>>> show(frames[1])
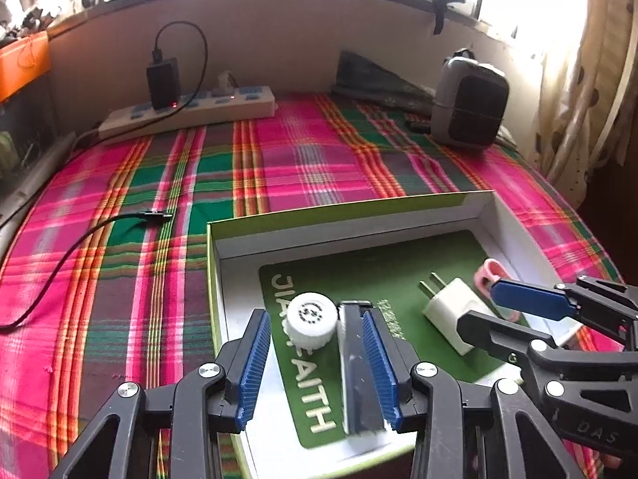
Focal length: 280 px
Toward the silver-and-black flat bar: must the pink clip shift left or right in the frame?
left

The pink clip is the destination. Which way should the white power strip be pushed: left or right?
right

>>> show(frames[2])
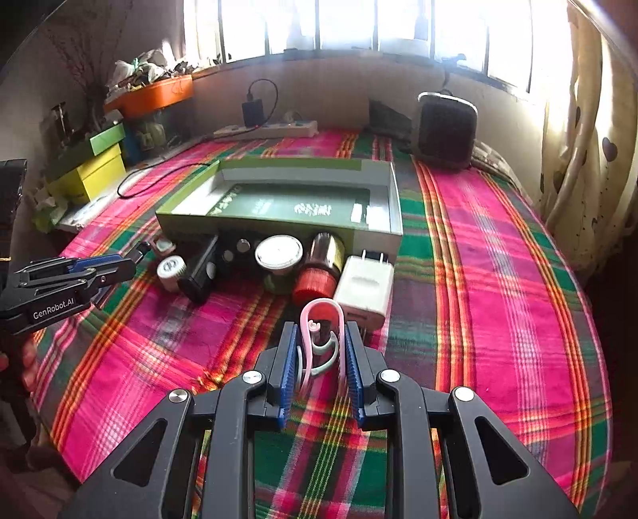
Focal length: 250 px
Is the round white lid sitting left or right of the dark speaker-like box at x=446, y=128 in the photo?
left

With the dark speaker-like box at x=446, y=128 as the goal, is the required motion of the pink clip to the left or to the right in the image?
right

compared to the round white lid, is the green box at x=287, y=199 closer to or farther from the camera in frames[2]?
farther

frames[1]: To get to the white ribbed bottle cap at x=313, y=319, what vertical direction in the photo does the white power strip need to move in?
down

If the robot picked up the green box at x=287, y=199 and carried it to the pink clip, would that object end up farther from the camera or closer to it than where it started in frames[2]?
closer

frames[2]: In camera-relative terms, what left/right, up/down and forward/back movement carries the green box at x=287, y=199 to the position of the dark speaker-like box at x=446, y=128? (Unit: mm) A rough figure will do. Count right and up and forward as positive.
255, 157, 44

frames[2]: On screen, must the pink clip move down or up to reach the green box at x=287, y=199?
up

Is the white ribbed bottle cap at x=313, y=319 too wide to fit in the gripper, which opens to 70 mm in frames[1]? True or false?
False.

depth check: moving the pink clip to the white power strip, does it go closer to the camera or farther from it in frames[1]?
farther

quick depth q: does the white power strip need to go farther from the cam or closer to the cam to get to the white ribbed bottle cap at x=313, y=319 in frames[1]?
closer

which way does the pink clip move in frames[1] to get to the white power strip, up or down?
up

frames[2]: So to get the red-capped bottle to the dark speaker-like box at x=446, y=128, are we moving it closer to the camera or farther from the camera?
farther

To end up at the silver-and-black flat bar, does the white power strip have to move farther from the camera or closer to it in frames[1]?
closer

